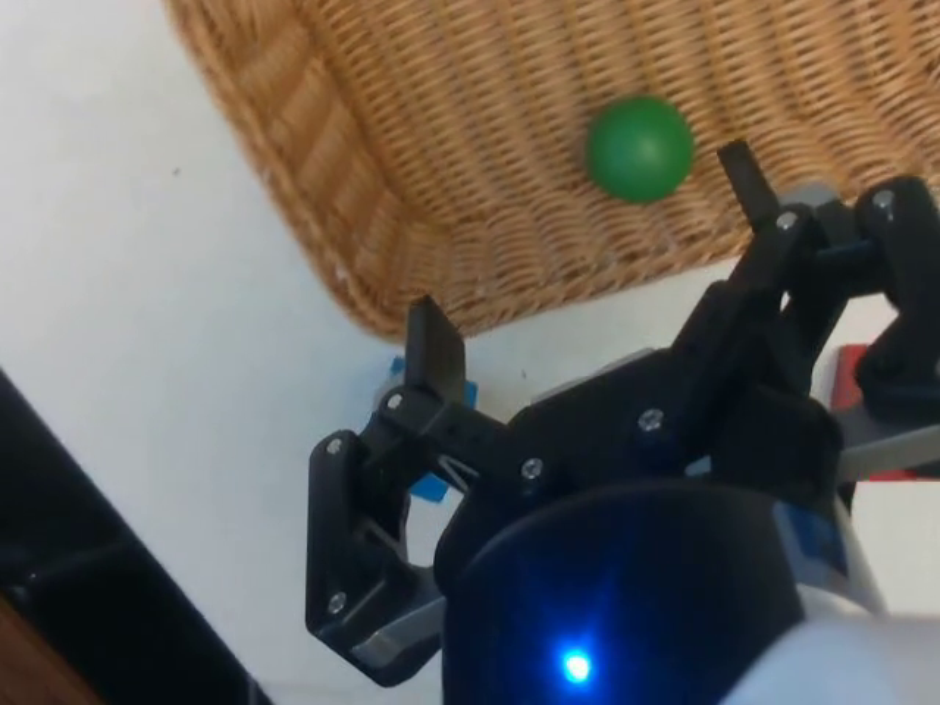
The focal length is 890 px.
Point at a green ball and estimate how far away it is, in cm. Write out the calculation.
Location: (641, 143)
Opposite edges: (586, 149), (693, 149)
Size in pixels = 693 - 586 = 107 px
Physical size: about 4.3 cm
Distance = focal length * physical size / size in pixels = 890 * 4.3 / 107 = 35.8 cm
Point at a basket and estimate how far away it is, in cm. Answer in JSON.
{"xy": [409, 128], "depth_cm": 39.3}
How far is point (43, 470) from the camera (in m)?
1.659
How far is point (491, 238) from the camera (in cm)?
41.0
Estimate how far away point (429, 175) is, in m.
0.406
